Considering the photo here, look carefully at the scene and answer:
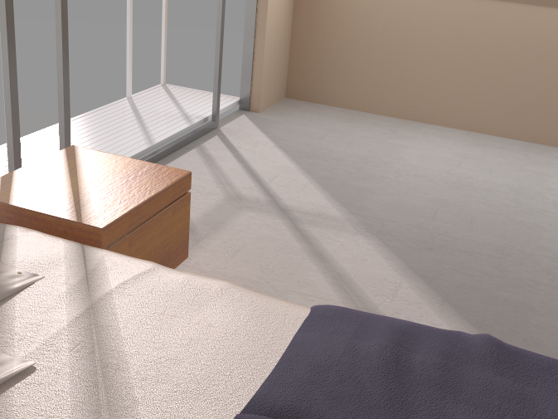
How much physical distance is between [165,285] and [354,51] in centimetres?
427

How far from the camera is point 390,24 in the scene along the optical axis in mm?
5780

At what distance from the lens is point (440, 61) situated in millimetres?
5740

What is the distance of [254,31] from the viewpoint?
559 centimetres

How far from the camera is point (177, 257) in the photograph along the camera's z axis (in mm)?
2975

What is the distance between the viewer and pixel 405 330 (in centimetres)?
191

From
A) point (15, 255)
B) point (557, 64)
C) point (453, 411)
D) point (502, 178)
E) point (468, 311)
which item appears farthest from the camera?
point (557, 64)

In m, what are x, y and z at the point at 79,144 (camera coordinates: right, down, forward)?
(-1.24, -0.40, 4.56)

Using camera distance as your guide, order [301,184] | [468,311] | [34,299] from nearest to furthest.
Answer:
[34,299], [468,311], [301,184]

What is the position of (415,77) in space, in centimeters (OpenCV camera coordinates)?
(109, -106, 586)

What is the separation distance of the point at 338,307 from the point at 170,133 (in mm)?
3089

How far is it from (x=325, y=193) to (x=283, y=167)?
468 millimetres

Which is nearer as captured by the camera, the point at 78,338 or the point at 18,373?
the point at 18,373

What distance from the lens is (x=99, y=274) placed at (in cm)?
210

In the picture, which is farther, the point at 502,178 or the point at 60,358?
the point at 502,178

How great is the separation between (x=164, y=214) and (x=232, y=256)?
788 millimetres

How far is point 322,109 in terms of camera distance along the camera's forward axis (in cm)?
608

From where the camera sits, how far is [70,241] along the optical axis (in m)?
2.28

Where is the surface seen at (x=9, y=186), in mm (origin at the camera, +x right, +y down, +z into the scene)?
(-963, -83, 2640)

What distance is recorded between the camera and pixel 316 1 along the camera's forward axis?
5933 mm

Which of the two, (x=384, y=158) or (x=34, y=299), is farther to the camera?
(x=384, y=158)

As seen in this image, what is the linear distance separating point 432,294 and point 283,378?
1.76m

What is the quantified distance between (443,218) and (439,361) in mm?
2464
